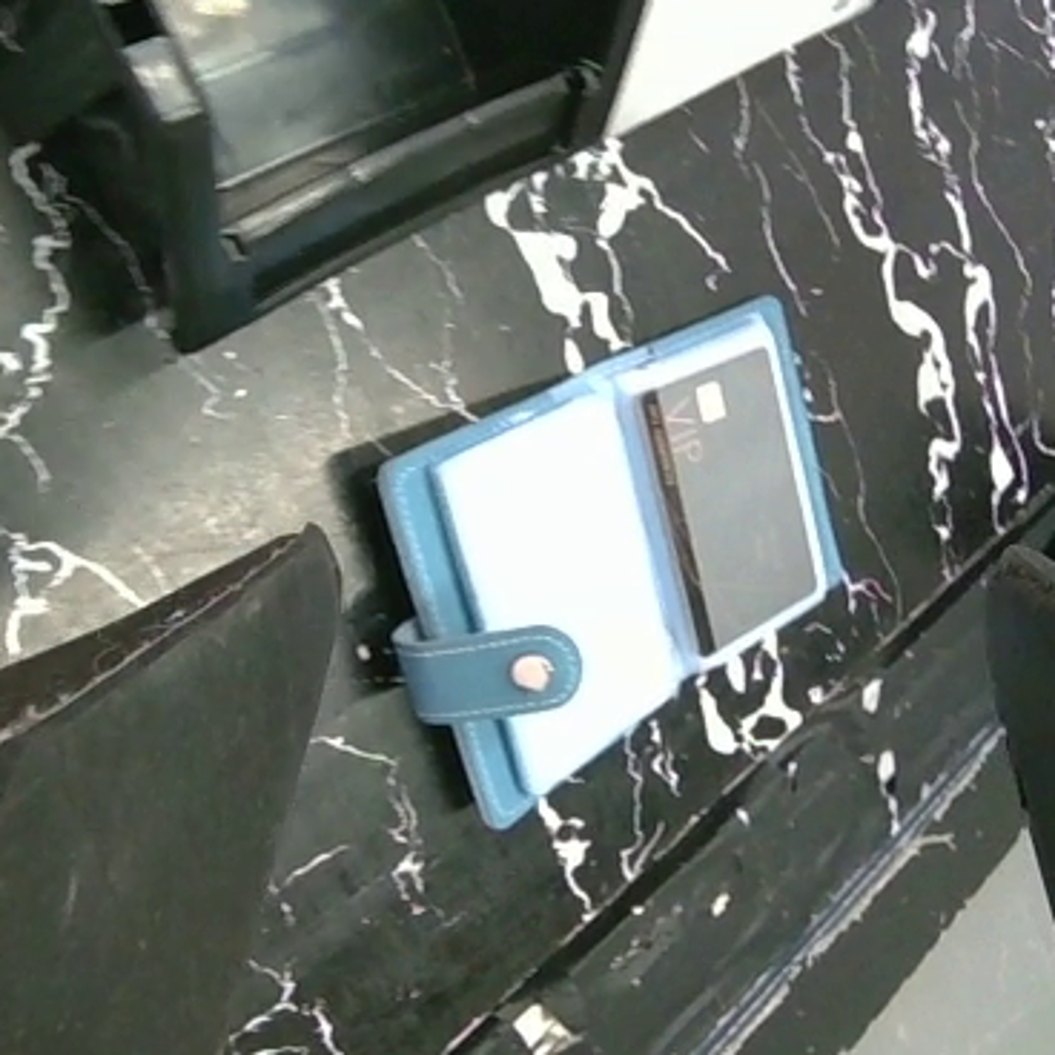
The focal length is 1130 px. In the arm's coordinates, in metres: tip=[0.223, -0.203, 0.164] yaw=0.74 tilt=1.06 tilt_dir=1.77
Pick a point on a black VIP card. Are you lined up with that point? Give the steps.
Black VIP card: at (723, 448)
Going straight down, the gripper lands at: (228, 483)
Gap right in the image ≈ 0.146 m
Gap up in the image ≈ 0.004 m
Image right, in the arm's axes = (cos(yaw), sin(yaw)) = (cos(0.74), sin(0.74)) = (0.738, 0.674)
Image up, in the arm's axes = (-sin(yaw), cos(yaw)) = (-0.674, 0.738)
Move = gap right * image right + gap up * image up = 0.146 * (0.738, 0.674) + 0.004 * (-0.674, 0.738) = (0.105, 0.101) m
Goal = tip + move = (0.223, -0.203) + (0.105, 0.101) = (0.328, -0.102) m
Length of the move = sqrt(0.105^2 + 0.101^2) = 0.146 m
Lined up (within 0.02 m)? 0.146 >= 0.02, so no
